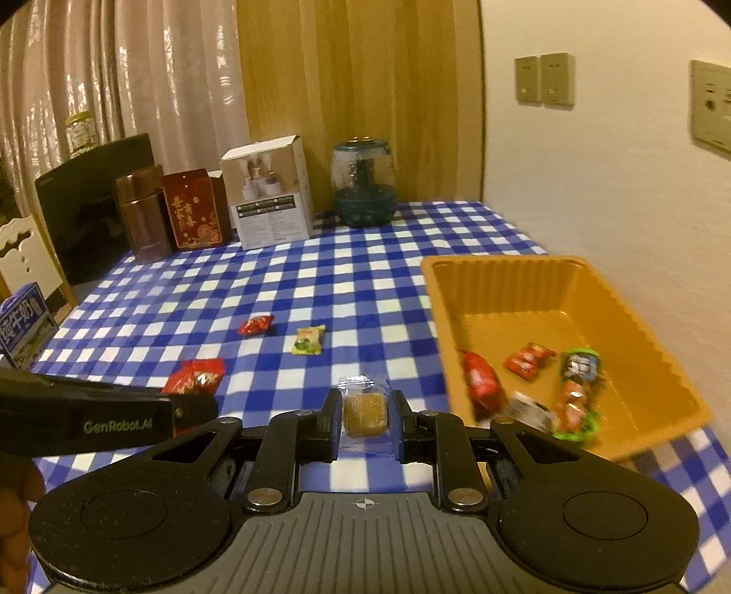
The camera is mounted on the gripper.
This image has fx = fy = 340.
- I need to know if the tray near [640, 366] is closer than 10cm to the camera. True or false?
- false
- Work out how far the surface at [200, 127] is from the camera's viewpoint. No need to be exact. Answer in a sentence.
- The distance between the lens and the surface at [200, 127] is 129cm.
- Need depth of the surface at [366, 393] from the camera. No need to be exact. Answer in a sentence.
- From the lens, the surface at [366, 393] is about 13cm away.
